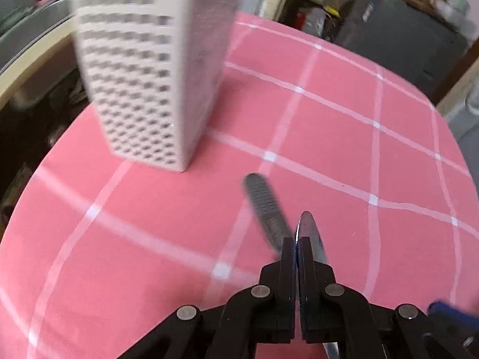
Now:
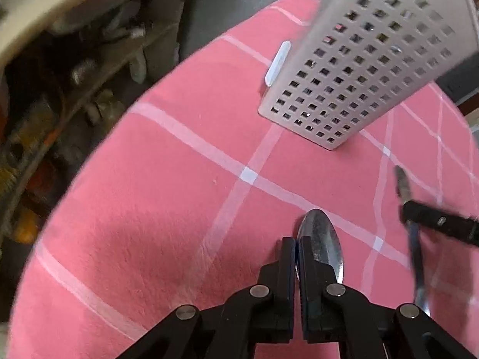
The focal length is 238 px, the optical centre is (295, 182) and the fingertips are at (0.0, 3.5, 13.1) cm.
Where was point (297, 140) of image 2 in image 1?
[144, 170]
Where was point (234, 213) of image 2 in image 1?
[72, 245]
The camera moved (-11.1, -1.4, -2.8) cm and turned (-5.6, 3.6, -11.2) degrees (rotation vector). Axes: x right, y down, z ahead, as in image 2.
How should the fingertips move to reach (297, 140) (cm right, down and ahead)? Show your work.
Match in image 1: (144, 170)
Lens distortion: too large to triangulate
Estimated depth ≈ 16.2 cm
Right of the camera = (x − centre x) × depth ÷ focal length = (297 − 295) × 16.2 ÷ 238 = 0.1 cm
Down from the camera = (y − centre y) × depth ÷ focal length = (140 − 182) × 16.2 ÷ 238 = -2.9 cm
Offset = (right, down, depth) − fingertips = (0.1, -2.9, 16.2) − (0.0, 3.5, 13.1) = (0.1, -6.4, 3.1) cm
Between the fingers? no
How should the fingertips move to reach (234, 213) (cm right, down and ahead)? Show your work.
Match in image 1: (72, 245)
Lens distortion: too large to triangulate
Estimated depth ≈ 11.7 cm
Right of the camera = (x − centre x) × depth ÷ focal length = (234 − 295) × 11.7 ÷ 238 = -3.0 cm
Down from the camera = (y − centre y) × depth ÷ focal length = (213 − 182) × 11.7 ÷ 238 = 1.5 cm
Offset = (right, down, depth) − fingertips = (-3.0, 1.5, 11.7) − (0.0, 3.5, 13.1) = (-3.0, -2.0, -1.4) cm
Between the fingers? no
